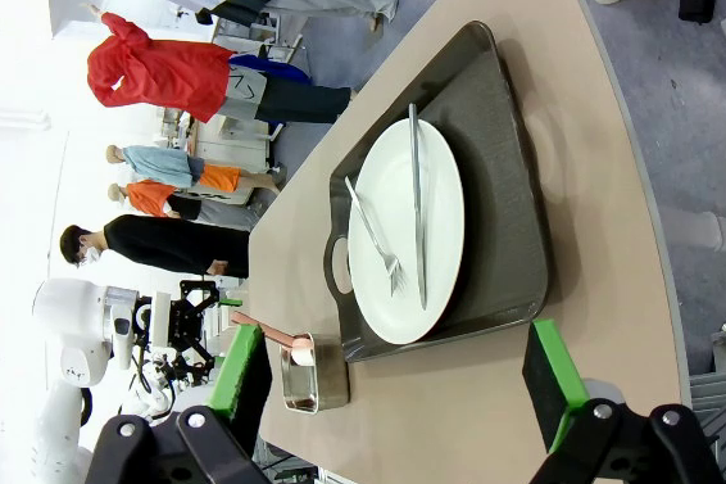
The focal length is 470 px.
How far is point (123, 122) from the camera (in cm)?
349.4
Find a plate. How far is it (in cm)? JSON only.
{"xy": [405, 231], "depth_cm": 52.9}
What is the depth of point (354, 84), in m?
2.796
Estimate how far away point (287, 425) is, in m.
0.910
